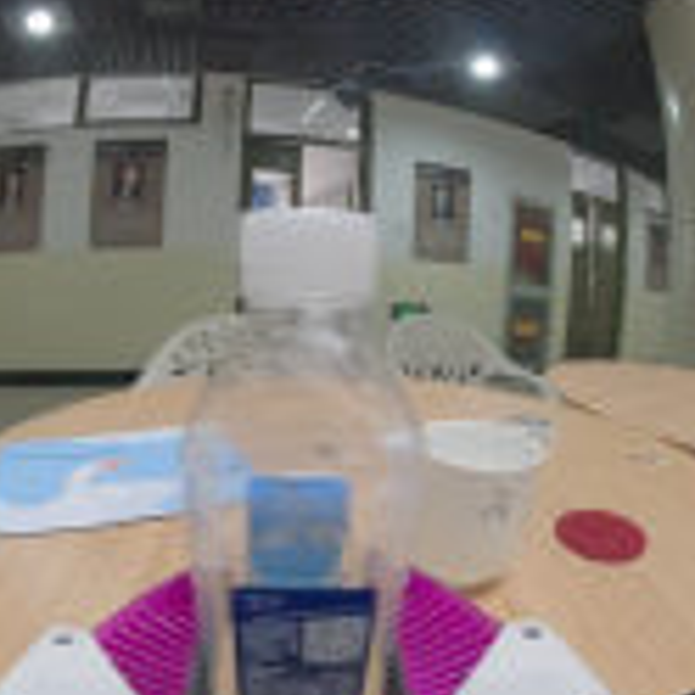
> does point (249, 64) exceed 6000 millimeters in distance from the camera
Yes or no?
no
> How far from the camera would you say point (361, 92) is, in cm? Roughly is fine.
470 centimeters
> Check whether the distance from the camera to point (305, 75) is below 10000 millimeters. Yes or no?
yes
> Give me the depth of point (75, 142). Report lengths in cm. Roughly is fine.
373 centimeters
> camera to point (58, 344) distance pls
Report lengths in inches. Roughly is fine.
158 inches
